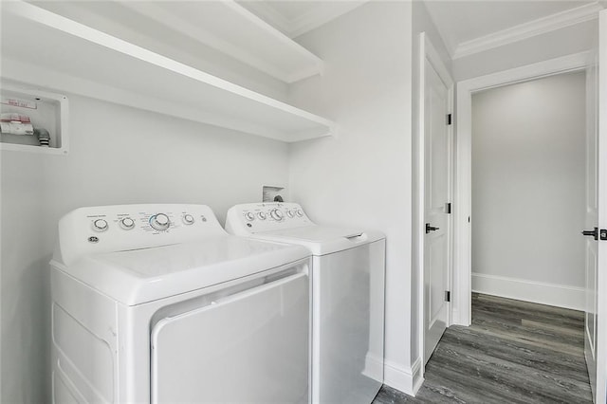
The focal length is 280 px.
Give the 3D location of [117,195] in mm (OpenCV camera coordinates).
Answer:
(-846, -28, 1256)

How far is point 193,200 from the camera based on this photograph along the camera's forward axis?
1554 millimetres

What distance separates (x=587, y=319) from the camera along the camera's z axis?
71.2 inches

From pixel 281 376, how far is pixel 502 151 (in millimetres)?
3386

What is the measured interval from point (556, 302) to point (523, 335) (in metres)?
0.97

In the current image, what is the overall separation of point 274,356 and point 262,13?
6.67ft

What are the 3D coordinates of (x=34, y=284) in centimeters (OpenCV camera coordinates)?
(-102, 31, 104)

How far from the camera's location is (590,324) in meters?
1.67

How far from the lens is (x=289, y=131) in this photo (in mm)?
2021

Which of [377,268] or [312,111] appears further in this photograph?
[312,111]

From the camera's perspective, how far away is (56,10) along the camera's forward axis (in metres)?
1.09

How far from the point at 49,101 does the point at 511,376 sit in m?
2.80

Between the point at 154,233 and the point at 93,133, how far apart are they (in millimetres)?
518

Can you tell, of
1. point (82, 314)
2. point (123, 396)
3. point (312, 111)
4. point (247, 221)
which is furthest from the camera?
point (312, 111)

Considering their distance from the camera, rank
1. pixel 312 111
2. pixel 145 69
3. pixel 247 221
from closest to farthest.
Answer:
1. pixel 145 69
2. pixel 247 221
3. pixel 312 111

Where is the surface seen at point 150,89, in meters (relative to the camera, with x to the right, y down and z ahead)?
(-0.70, -0.51, 1.25)

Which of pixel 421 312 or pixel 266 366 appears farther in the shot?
pixel 421 312

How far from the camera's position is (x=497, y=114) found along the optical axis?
3.14 m

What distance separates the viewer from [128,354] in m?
0.62

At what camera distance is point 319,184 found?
196 cm

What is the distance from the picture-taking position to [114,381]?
67 centimetres

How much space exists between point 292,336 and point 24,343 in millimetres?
989

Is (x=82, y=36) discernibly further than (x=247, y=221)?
No
